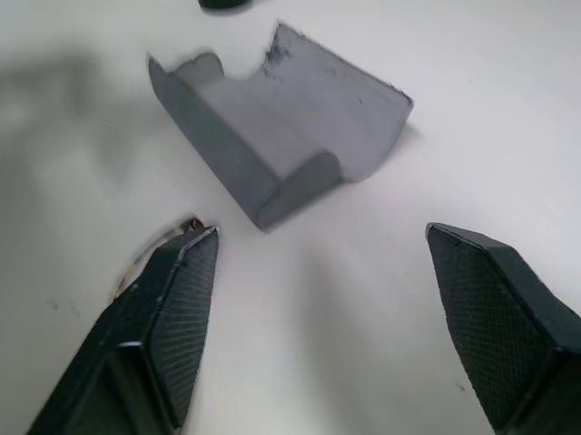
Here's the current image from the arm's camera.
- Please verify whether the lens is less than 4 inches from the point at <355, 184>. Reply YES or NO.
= NO
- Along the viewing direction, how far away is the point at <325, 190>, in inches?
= 8
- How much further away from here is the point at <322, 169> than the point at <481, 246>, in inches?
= 5
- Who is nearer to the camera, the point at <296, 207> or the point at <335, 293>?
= point at <335, 293>
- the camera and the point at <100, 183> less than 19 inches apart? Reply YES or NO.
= YES
